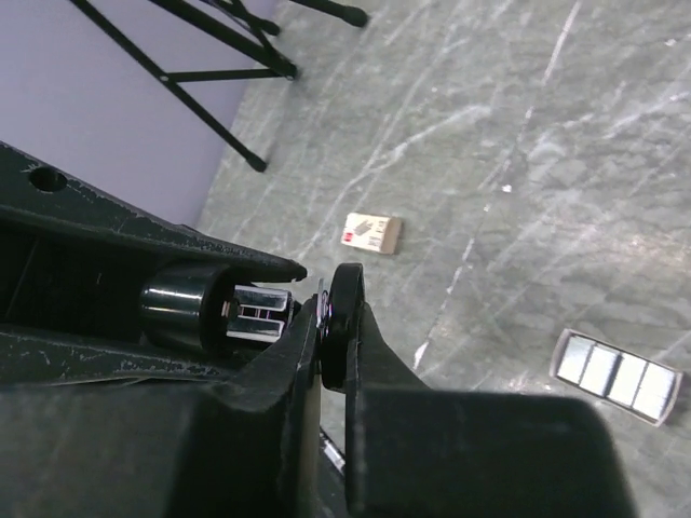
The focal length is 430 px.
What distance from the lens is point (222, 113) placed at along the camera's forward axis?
2.286ft

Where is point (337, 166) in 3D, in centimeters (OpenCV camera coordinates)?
(-1.7, -9.6, 45.6)

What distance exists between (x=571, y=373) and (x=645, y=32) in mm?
211

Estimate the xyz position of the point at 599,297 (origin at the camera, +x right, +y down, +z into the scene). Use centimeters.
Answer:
(14.4, 2.4, 24.6)

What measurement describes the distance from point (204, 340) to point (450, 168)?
0.272 m

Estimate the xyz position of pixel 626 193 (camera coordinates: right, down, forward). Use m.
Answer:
(0.160, -0.037, 0.246)

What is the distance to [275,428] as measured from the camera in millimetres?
47

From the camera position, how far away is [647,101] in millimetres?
248

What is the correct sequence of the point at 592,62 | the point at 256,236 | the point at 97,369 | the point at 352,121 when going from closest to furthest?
the point at 97,369 < the point at 592,62 < the point at 352,121 < the point at 256,236

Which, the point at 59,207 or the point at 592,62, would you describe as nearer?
the point at 59,207

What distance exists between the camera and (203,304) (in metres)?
0.116

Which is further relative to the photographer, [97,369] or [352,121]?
[352,121]

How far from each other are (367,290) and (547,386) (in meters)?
0.173

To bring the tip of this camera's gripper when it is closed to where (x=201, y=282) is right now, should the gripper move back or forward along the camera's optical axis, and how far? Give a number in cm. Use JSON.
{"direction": "back", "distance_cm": 3.0}

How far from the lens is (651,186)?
23.7 centimetres

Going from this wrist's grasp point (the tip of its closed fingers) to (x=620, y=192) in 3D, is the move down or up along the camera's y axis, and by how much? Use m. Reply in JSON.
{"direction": "up", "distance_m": 0.056}

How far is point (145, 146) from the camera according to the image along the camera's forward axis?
25.65 inches

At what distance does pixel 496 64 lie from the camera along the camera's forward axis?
33.2cm

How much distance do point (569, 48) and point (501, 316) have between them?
19.1 centimetres

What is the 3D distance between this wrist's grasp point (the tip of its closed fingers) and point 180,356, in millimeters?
53

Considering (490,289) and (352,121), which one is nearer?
(490,289)

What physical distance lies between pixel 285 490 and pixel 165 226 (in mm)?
95

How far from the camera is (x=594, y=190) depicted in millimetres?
260

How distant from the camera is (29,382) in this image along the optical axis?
0.114 metres

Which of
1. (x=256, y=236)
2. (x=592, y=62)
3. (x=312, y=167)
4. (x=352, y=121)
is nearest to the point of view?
(x=592, y=62)

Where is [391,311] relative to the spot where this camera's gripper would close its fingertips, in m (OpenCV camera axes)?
(0.037, 0.028, 0.210)

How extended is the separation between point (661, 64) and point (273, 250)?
400 mm
